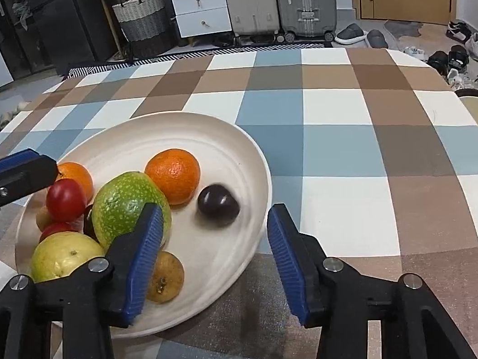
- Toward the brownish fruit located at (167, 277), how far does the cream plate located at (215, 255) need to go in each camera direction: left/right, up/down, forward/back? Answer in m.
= 0.028 to the left, then 0.001 down, then 0.034 back
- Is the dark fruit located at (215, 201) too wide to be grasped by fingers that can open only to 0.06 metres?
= No.
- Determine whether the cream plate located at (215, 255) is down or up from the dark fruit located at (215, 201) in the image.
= down
